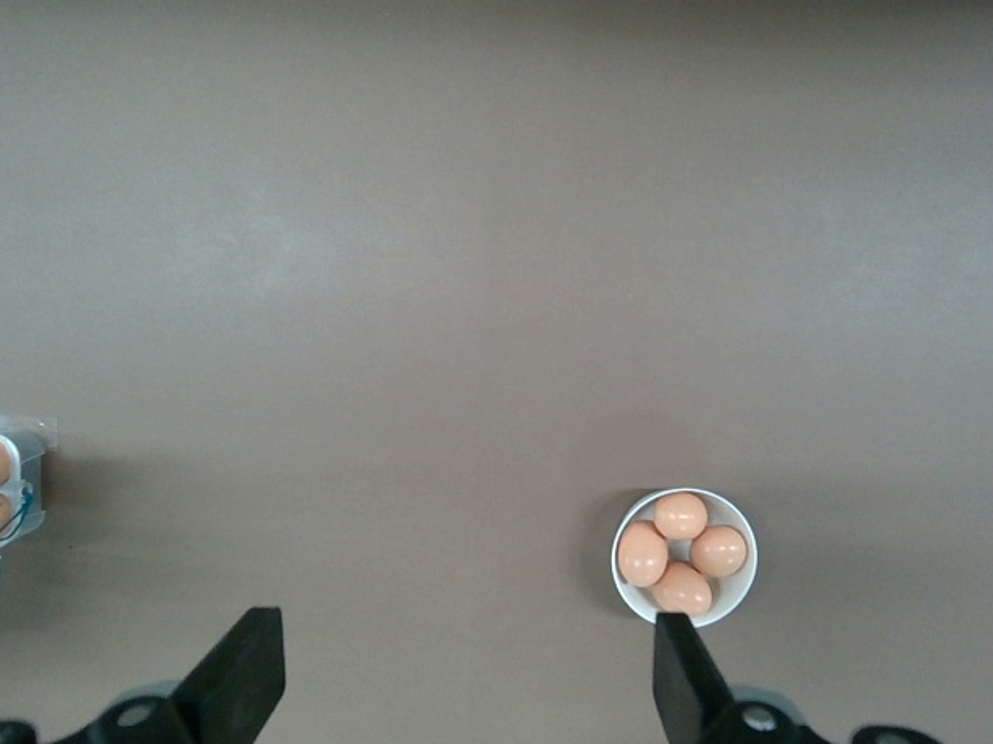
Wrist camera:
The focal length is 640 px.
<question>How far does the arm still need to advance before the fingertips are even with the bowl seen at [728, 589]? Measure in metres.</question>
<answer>approx. 0.342 metres</answer>
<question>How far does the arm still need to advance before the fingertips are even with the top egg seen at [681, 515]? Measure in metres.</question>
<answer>approx. 0.339 metres</answer>
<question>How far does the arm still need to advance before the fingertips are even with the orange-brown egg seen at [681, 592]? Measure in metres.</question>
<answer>approx. 0.325 metres</answer>
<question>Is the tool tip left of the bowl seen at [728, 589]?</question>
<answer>yep</answer>
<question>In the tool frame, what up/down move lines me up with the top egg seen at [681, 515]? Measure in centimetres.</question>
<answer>down by 7.8 centimetres</answer>
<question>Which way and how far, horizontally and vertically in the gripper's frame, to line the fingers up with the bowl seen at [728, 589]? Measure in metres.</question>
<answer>right by 0.190 metres and down by 0.142 metres</answer>
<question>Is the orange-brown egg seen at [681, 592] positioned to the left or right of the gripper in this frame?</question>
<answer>right</answer>
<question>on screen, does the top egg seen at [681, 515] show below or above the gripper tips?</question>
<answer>above</answer>
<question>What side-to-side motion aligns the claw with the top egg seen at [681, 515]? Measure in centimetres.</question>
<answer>right by 14.8 centimetres</answer>
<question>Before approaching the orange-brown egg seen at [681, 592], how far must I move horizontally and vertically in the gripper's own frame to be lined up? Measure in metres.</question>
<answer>right by 0.146 metres and down by 0.137 metres</answer>
